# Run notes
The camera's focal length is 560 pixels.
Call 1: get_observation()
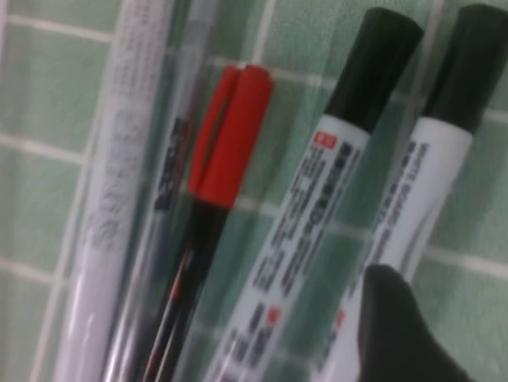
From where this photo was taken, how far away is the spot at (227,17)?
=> 18.3 centimetres.
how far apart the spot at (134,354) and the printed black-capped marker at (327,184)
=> 8.3 centimetres.
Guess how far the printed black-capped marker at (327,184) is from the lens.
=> 15.6 centimetres.
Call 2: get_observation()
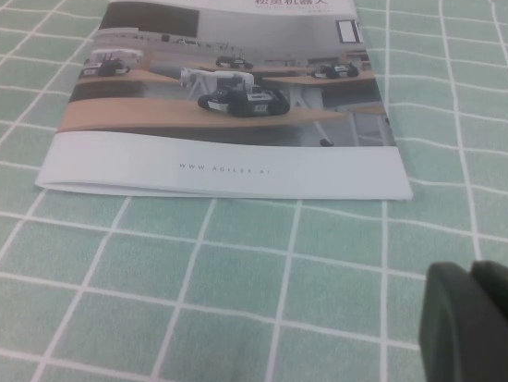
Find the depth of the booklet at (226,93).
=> 38.8 centimetres.
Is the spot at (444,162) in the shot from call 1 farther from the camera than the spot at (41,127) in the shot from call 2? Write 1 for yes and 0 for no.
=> 0
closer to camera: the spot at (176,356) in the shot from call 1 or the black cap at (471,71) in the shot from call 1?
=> The black cap at (471,71) in the shot from call 1.
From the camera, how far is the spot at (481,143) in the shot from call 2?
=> 36.0 centimetres.
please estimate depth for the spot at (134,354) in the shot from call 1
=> 17.8 centimetres.
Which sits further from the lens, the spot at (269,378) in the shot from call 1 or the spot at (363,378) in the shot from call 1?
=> The spot at (269,378) in the shot from call 1.
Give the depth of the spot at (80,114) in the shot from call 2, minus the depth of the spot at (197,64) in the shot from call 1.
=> 17.6 centimetres.
